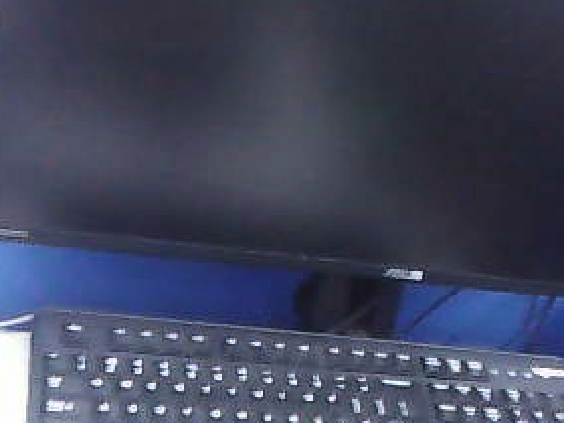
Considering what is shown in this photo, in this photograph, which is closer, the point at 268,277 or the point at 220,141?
the point at 220,141

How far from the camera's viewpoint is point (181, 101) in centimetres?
55.5

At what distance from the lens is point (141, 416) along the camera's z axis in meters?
0.586

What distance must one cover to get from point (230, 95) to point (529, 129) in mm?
215

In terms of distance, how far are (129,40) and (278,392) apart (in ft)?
0.878

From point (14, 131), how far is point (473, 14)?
0.296 meters

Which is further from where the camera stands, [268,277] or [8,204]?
[268,277]

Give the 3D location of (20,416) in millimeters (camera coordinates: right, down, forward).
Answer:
(-180, 142, 616)

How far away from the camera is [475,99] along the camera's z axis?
60.5 centimetres

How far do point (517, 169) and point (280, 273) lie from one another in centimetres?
22.1

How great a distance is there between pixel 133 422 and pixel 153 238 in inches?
4.76

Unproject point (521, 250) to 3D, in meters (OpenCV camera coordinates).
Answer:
(0.178, 0.029, 0.670)

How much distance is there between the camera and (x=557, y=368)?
0.751 metres

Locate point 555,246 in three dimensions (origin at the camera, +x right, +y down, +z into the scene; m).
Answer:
(0.205, 0.026, 0.677)

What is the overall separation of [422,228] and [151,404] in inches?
8.85

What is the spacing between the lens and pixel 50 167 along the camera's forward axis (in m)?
0.553

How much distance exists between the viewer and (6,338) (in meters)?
0.700

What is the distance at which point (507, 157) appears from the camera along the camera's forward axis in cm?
63.1

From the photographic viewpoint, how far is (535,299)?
2.826ft

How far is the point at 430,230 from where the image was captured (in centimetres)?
64.1
